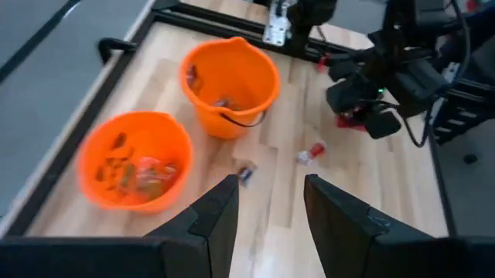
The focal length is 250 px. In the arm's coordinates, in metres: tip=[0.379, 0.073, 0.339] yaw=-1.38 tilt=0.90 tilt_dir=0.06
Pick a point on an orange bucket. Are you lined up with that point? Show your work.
Orange bucket: pixel (229, 73)
Going straight down, the gripper lands at: (222, 263)
Error right in the image ≈ -0.010 m, ignoring height (the point only appears right of the landing spot because of the viewpoint)
Error up in the image ≈ 0.339 m
Image right, in the arm's axes = (cos(yaw), sin(yaw)) = (cos(-1.38), sin(-1.38)) = (0.190, -0.982)
Image up, in the arm's axes = (-sin(yaw), cos(yaw)) = (0.982, 0.190)
Move = error right × image right + error up × image up = -0.010 × (0.190, -0.982) + 0.339 × (0.982, 0.190) = (0.331, 0.074) m
New position = tip + move = (0.379, 0.073) + (0.331, 0.074) = (0.710, 0.147) m
Length of the move = √(0.331² + 0.074²) = 0.339 m
Lined up (within 0.02 m)? 0.339 ≥ 0.02, so no
